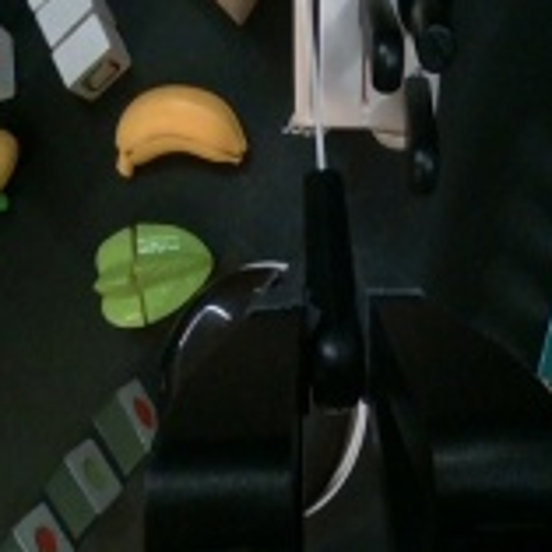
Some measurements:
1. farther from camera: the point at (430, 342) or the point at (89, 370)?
the point at (89, 370)
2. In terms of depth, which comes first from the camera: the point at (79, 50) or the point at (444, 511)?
the point at (444, 511)
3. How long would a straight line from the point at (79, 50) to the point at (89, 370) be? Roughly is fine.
about 169 mm
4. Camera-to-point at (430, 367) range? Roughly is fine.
about 90 mm
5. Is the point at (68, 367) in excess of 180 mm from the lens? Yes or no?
yes
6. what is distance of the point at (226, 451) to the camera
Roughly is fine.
about 76 mm
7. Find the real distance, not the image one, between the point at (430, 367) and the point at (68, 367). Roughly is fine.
about 368 mm
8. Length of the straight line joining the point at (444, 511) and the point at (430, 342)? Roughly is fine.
about 27 mm
